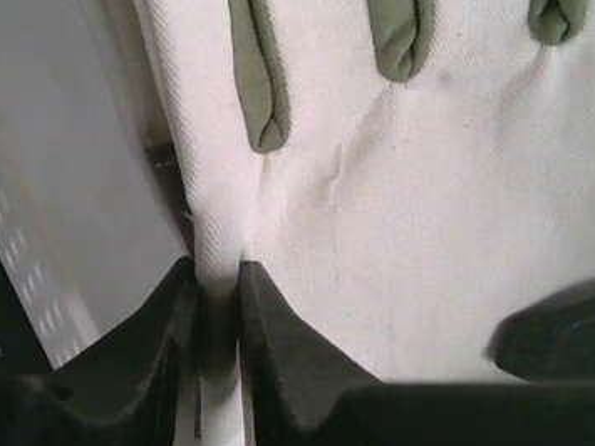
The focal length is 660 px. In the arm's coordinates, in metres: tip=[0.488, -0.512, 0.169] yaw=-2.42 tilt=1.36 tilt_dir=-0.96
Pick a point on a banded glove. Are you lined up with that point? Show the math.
Banded glove: pixel (441, 10)
Going straight down, the gripper lands at: (218, 274)
Gap right in the picture ~ 0.029 m
Gap up in the picture ~ 0.048 m
Picture right, in the arm's axes = (cos(yaw), sin(yaw)) = (cos(-2.42), sin(-2.42)) = (-0.751, -0.661)
Picture up, in the arm's axes = (-sin(yaw), cos(yaw)) = (0.661, -0.751)
Move = gap right * picture right + gap up * picture up = 0.029 * (-0.751, -0.661) + 0.048 * (0.661, -0.751) = (0.010, -0.055) m
New position = tip + move = (0.488, -0.512) + (0.010, -0.055) = (0.498, -0.567) m
Distance to move = sqrt(0.010**2 + (-0.055)**2) = 0.056 m
Lined up (within 0.02 m)? 0.056 >= 0.02, so no
